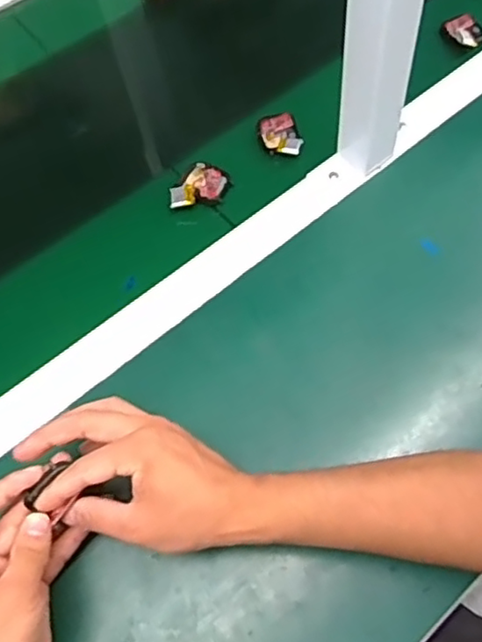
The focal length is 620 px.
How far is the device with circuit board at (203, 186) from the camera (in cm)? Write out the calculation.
Endpoints: (169, 189), (228, 189)
Physical size ~ 5.4 cm
Apparent size = 228 - 169 = 59 px
Distance = focal length * physical size / apparent size = 620 * 5.4 / 59 = 56.7 cm
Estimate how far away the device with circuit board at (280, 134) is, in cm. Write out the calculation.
Endpoints: (258, 139), (303, 139)
Physical size ~ 4.4 cm
Apparent size = 303 - 258 = 45 px
Distance = focal length * physical size / apparent size = 620 * 4.4 / 45 = 60.6 cm
